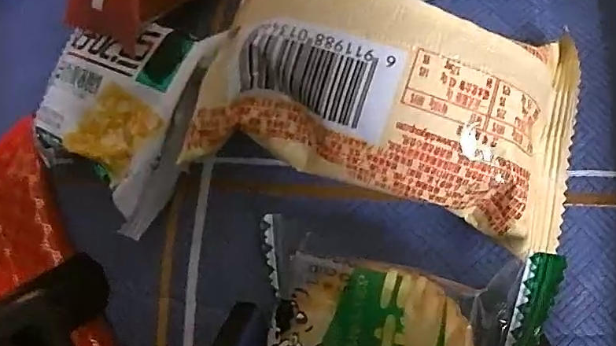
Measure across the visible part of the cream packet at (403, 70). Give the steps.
Actual size ≈ 4.5 cm
Edges: (370, 189), (422, 2)
Apparent size = √((422 − 370)² + (189 − 2)²) = 194 px
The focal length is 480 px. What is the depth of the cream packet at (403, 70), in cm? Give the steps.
Depth = focal length × actual size ÷ apparent size = 480 × 4.5 ÷ 194 = 11.1 cm
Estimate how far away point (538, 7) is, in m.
0.142
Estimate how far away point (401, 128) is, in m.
0.104
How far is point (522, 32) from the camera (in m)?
0.140
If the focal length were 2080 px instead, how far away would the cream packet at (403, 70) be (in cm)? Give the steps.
Depth = focal length × actual size ÷ apparent size = 2080 × 4.5 ÷ 194 = 48.2 cm
